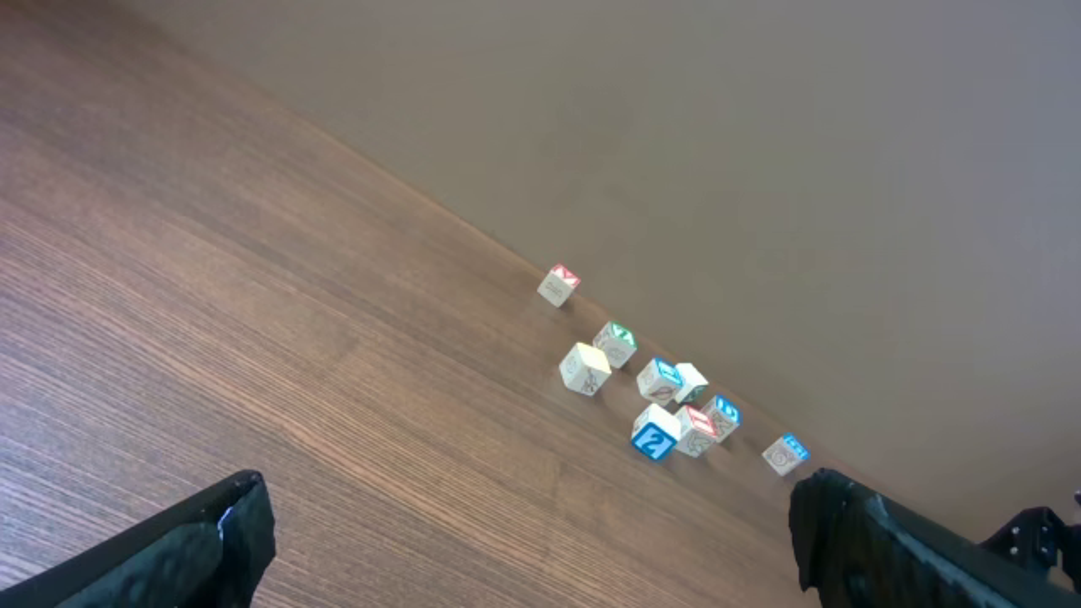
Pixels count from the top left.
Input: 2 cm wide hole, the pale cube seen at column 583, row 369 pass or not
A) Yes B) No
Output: B) No
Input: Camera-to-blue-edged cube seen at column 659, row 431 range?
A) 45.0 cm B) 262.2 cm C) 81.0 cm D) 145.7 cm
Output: A) 45.0 cm
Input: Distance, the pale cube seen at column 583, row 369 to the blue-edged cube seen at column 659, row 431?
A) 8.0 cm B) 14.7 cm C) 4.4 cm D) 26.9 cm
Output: A) 8.0 cm
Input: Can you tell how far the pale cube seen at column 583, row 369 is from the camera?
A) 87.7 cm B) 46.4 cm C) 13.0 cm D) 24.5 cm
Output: B) 46.4 cm
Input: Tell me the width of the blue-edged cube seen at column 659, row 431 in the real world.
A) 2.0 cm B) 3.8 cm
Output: B) 3.8 cm
